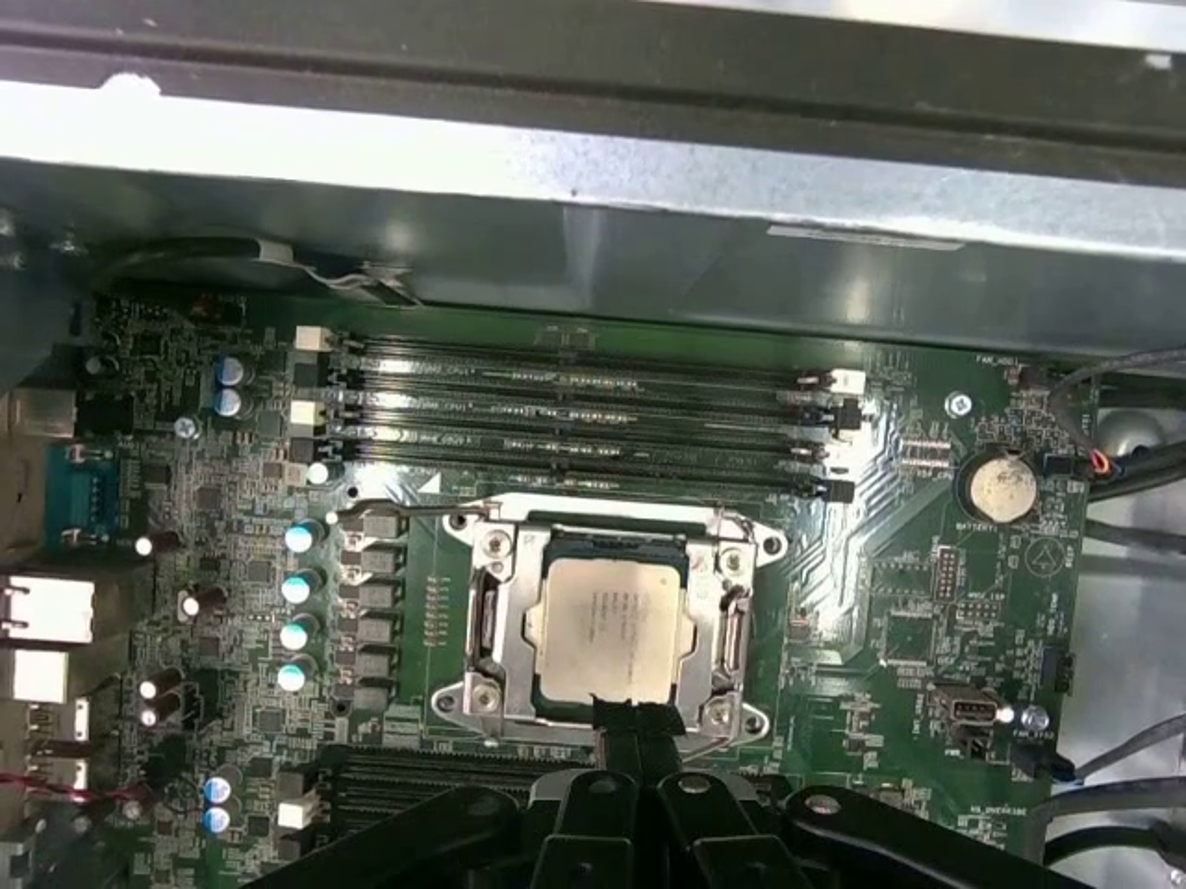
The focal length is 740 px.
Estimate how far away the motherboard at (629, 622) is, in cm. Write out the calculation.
True size: about 28.6 cm
Edge pixels: (96, 583), (1072, 656)
Size in the image = sqrt((1072 - 96)^2 + (656 - 583)^2) = 979 px
Distance from the camera = focal length * true size / size in the image = 740 * 28.6 / 979 = 21.6 cm
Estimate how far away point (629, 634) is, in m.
0.219
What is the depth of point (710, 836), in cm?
10.0
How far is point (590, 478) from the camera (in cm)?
22.2
